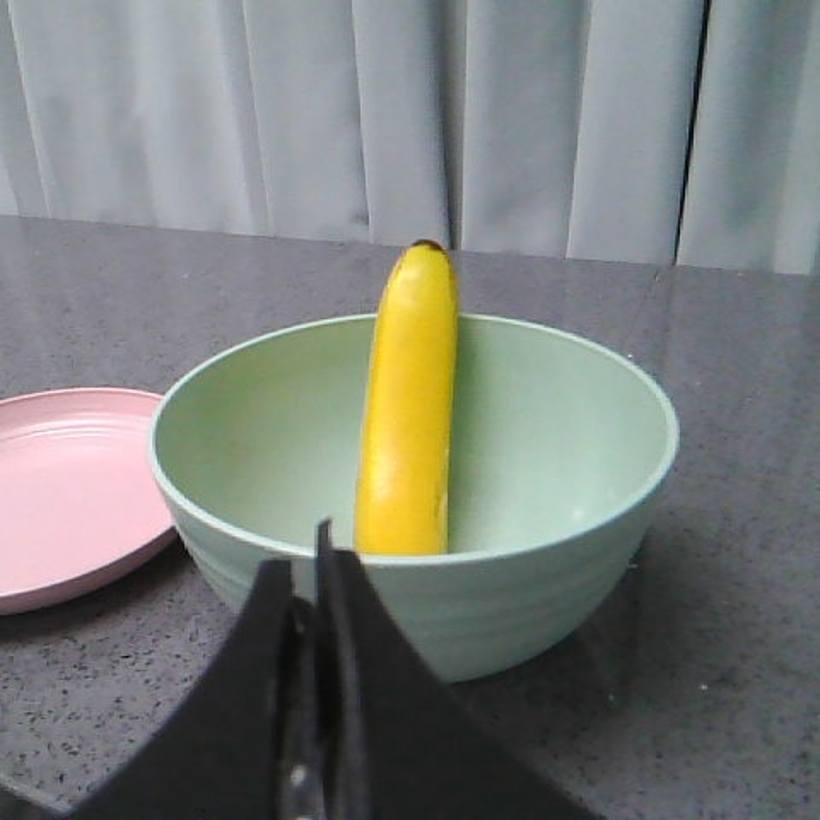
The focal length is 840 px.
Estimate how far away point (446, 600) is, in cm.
25.1
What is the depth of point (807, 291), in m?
0.657
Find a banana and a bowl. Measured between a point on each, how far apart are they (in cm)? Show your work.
Banana: pixel (400, 503), depth ≈ 35.1 cm
Bowl: pixel (564, 431), depth ≈ 37.8 cm
Gap across the image ≈ 8.2 cm
Depth gap = 37.8 − 35.1 = 2.7 cm
Straight-line distance = √(gap across the image² + depth gap²) = √(8.2² + 2.7²) = 8.6 cm
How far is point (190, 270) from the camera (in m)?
0.821
